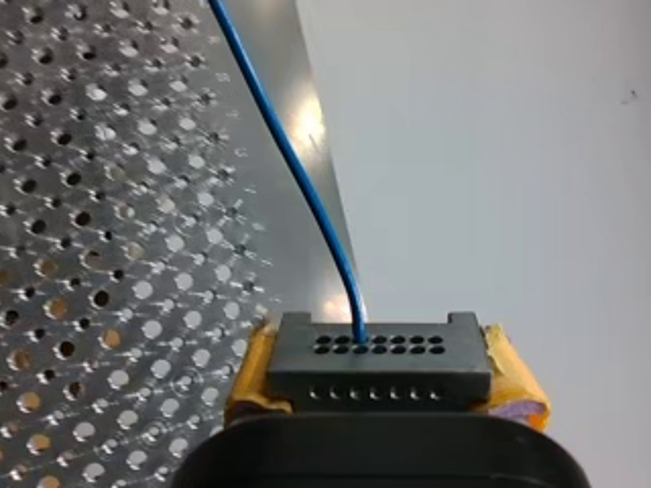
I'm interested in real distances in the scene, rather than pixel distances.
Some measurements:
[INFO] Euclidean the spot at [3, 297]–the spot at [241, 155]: 13 cm
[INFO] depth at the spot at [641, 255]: 44 cm
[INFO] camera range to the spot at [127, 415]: 31 cm
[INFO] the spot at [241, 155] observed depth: 33 cm
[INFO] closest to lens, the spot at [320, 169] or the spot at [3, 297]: the spot at [3, 297]
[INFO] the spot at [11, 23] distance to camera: 31 cm
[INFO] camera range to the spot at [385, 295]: 38 cm
